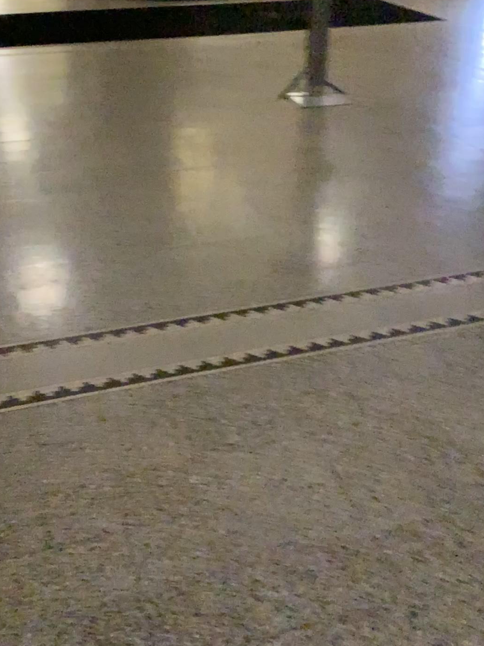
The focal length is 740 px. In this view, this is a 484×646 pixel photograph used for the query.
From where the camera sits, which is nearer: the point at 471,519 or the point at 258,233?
the point at 471,519

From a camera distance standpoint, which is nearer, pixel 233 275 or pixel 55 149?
pixel 233 275

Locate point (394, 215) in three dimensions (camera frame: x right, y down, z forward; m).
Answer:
(0.76, -0.54, 3.69)

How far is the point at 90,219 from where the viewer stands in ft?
12.0

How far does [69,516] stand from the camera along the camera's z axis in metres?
1.98

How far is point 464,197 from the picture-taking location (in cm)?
387

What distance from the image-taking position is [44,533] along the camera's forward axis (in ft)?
6.31

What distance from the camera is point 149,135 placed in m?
4.76

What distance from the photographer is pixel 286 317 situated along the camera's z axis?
287 centimetres

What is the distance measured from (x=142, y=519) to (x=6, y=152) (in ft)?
10.4

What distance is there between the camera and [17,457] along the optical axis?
2.17 meters

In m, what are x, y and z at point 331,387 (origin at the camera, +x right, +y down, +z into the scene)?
(0.30, 0.21, 2.47)

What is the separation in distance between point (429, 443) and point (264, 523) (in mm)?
590

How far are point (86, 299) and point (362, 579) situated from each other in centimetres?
163

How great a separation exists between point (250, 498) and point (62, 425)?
0.65 metres

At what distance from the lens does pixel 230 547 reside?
1.89m

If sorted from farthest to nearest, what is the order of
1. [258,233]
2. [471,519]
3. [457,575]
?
[258,233] → [471,519] → [457,575]

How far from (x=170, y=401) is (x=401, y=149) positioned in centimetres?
273

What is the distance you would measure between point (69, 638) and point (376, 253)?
2181 mm

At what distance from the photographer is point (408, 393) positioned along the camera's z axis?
244 centimetres

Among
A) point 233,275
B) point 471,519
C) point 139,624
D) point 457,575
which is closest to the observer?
point 139,624

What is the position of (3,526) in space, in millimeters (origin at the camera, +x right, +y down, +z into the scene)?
(-620, 527, 1941)
